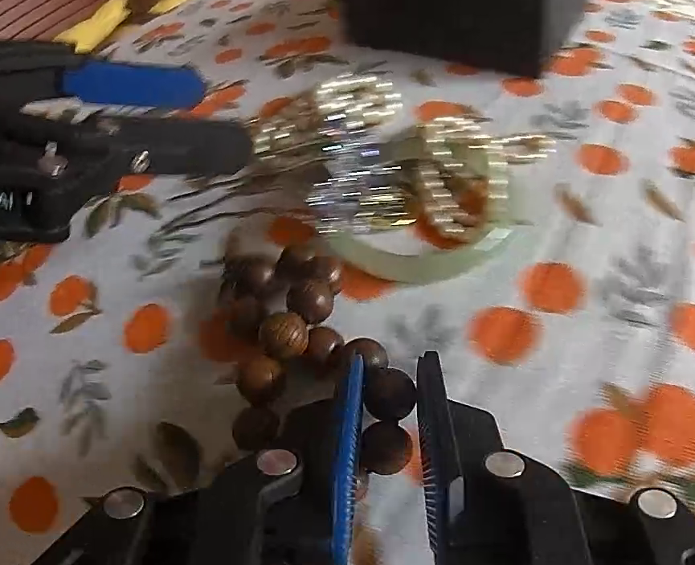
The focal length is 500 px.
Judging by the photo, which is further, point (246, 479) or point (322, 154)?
point (322, 154)

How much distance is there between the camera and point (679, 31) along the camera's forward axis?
0.25 meters

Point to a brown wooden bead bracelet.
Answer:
(296,313)

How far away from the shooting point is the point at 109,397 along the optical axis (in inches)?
5.98

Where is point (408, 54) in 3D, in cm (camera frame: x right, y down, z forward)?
(3.4, -13.1, 26.2)

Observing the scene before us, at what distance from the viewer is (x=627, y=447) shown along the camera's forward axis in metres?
0.12

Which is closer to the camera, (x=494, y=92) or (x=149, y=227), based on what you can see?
(x=149, y=227)

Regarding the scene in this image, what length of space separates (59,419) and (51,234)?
8.1 cm

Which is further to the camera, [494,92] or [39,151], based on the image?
[494,92]

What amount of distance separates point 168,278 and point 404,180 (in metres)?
0.10

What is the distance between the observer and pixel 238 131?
0.15 meters

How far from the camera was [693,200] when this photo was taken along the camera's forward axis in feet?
0.53

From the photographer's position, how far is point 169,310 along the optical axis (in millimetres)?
172

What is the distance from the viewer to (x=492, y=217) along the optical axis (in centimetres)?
16.6

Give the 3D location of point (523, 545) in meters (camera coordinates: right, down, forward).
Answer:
(0.025, 0.040, 0.063)

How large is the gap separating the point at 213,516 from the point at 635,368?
12.2cm

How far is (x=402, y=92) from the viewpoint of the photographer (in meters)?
0.24

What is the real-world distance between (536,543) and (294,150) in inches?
7.40
